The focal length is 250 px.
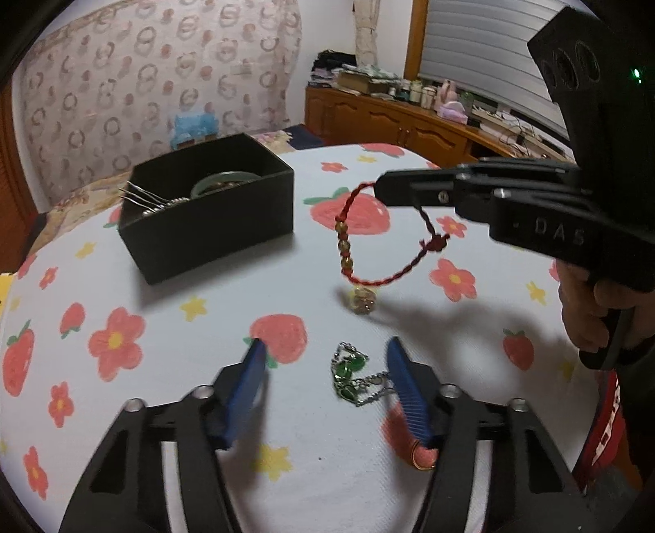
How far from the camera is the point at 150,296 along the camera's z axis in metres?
0.151

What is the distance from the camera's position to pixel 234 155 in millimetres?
236

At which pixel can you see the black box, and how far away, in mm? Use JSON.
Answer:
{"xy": [213, 205], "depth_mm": 147}

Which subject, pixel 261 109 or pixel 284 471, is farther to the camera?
pixel 261 109

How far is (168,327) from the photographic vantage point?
5.41 inches

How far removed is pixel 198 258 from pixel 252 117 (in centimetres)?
206.0

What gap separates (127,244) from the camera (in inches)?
4.85

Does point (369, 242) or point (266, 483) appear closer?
point (266, 483)

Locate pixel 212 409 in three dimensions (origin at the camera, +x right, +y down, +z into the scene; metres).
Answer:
(-0.038, 0.043, 0.069)

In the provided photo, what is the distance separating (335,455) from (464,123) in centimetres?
153.9

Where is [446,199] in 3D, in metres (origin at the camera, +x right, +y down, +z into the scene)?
(0.053, -0.035, 0.100)

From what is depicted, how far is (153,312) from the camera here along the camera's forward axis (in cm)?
14.3

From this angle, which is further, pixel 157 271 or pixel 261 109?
pixel 261 109

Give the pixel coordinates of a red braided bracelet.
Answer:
[343, 244]

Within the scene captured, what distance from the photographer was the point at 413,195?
0.110m

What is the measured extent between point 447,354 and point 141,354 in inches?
7.66

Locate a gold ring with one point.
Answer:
[424, 457]

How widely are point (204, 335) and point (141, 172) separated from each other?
0.609 feet

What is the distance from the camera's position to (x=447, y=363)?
138 mm

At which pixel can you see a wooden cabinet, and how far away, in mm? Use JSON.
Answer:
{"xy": [389, 123], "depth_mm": 1292}

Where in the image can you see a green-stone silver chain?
(348,393)

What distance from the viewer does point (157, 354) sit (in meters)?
0.124
